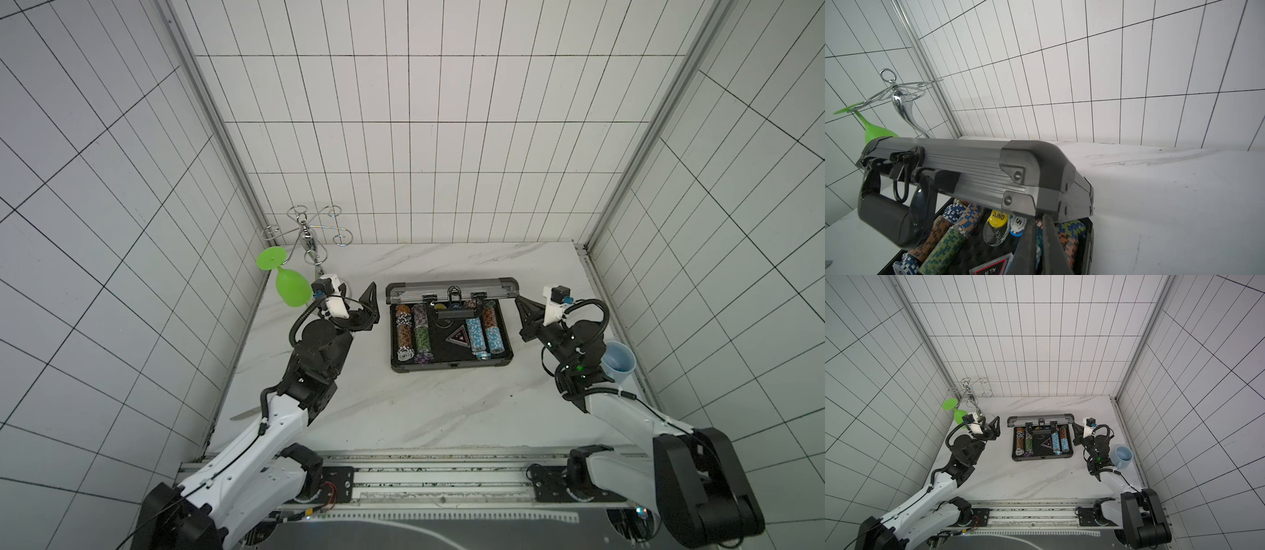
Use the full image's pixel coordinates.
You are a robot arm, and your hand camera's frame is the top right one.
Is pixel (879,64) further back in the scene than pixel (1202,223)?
yes

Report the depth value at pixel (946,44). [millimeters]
633 mm

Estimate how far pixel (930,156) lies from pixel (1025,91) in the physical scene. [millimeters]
444 mm

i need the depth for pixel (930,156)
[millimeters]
156 mm

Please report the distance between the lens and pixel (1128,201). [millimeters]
335 mm

